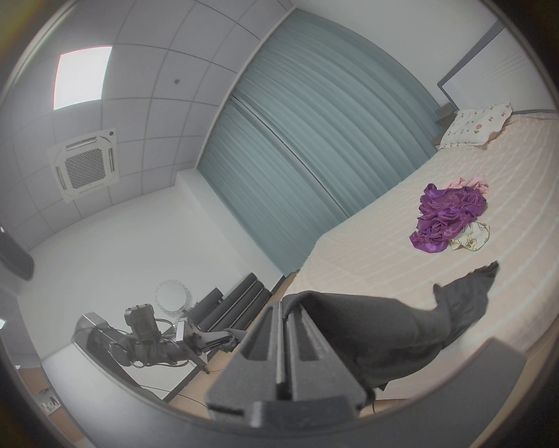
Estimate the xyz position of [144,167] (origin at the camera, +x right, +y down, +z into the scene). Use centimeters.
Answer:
(-217.4, -92.3, 183.5)

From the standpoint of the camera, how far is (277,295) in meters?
2.40

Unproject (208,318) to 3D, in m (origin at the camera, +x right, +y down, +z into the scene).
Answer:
(-0.939, 1.246, 1.710)

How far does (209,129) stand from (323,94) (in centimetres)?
197.8

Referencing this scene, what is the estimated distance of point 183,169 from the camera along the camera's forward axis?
2623 mm

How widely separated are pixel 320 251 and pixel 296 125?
5.005 ft

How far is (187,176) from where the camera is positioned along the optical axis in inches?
103.00

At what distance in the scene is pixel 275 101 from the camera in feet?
5.43

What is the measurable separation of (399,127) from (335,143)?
75.0 centimetres

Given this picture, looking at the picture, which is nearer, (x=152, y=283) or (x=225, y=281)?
(x=152, y=283)

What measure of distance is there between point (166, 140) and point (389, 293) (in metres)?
2.96

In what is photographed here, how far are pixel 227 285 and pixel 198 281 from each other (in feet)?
1.67

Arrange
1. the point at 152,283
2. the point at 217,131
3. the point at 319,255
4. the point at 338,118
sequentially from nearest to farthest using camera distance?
the point at 319,255, the point at 338,118, the point at 152,283, the point at 217,131

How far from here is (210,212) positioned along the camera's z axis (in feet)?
8.43

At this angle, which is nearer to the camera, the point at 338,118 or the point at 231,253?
the point at 338,118

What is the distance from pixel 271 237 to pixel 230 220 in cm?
84.4

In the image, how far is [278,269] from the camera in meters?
2.86

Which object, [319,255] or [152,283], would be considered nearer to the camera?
[319,255]

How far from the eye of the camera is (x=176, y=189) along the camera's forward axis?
2.74 m

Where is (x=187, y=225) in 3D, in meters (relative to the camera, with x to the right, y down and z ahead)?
(-1.695, 0.025, 2.555)

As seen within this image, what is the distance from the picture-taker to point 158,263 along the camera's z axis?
1943 millimetres

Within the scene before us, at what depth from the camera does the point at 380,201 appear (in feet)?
3.85

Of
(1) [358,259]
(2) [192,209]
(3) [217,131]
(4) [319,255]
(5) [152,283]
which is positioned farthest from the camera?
(2) [192,209]
